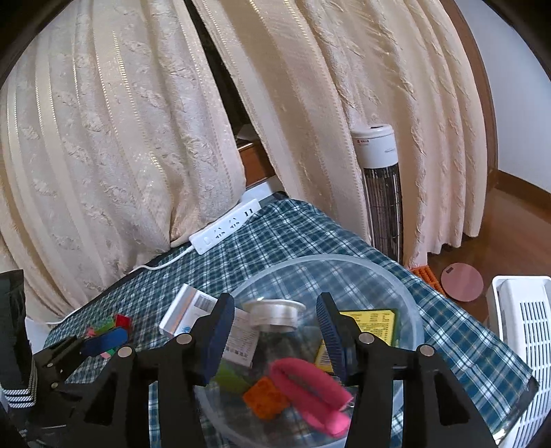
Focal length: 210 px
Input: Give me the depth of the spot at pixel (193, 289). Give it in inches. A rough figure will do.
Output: Approximately 9 inches.
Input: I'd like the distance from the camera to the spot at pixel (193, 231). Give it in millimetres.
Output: Approximately 457 millimetres.
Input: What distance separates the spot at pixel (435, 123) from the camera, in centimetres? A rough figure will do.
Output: Approximately 58 centimetres.
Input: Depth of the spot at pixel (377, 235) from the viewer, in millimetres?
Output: Approximately 619 millimetres.
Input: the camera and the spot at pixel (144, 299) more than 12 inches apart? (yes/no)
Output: Yes.
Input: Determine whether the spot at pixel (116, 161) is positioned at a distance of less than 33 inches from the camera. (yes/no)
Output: Yes.
